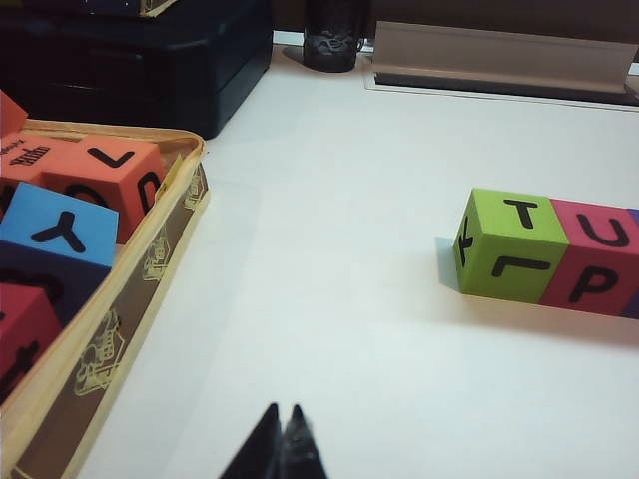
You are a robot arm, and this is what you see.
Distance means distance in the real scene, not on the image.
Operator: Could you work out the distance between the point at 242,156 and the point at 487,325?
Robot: roughly 26.3 cm
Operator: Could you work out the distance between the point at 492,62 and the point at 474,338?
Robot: roughly 51.8 cm
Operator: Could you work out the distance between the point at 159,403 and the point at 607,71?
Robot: roughly 72.8 cm
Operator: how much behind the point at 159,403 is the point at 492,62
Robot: roughly 42.9 cm
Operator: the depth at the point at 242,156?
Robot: roughly 42.1 cm
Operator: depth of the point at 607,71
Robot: roughly 65.7 cm
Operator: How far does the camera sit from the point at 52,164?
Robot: roughly 28.5 cm
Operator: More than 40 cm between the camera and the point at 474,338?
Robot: no
